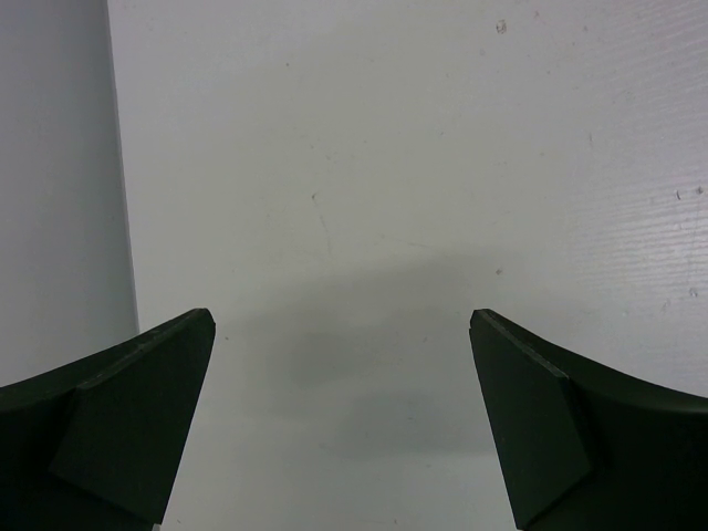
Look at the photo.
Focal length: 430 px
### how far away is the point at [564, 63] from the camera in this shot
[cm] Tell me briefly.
In camera coordinates, the point at [564, 63] has a depth of 21.3 cm.

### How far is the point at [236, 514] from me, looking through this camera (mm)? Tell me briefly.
The camera is separated from the point at [236, 514] by 298 mm.

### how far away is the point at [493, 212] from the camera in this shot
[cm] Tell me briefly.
The camera sees the point at [493, 212] at a depth of 22.6 cm.

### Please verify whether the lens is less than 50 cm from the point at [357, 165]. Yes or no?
Yes

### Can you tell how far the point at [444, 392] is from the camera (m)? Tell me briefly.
The point at [444, 392] has a depth from the camera of 0.235 m.

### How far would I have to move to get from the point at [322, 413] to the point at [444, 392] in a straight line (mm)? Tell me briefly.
Taking depth into account, the point at [322, 413] and the point at [444, 392] are 81 mm apart.

